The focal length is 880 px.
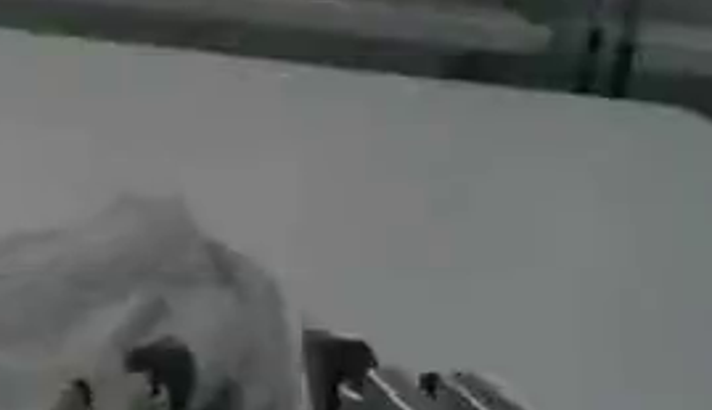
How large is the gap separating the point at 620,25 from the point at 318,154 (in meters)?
0.744

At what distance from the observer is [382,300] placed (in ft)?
1.117

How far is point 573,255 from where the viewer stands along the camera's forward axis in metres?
0.409

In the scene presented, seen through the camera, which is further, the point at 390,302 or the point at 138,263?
the point at 390,302

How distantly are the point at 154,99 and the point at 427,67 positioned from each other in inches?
42.21

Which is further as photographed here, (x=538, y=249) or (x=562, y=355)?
(x=538, y=249)

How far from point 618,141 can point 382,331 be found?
312 mm

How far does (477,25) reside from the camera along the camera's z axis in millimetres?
1180

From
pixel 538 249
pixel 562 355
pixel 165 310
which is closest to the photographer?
pixel 165 310

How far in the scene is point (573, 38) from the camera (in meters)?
1.173

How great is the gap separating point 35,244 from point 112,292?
0.140 feet

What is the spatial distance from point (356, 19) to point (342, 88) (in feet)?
1.900

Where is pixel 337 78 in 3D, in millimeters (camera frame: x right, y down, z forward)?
(-15, -88, 613)

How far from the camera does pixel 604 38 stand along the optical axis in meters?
1.112

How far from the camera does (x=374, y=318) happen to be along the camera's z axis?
1.073 feet

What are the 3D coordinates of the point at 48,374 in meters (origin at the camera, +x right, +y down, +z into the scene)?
(-0.089, 0.049, 0.246)

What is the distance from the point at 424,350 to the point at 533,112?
33.3 centimetres

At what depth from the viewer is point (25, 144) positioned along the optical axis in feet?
1.351

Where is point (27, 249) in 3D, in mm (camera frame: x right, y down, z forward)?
(-118, 16, 302)

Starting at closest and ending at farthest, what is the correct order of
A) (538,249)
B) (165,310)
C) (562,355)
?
1. (165,310)
2. (562,355)
3. (538,249)

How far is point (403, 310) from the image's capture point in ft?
1.107

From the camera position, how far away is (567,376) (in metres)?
0.317
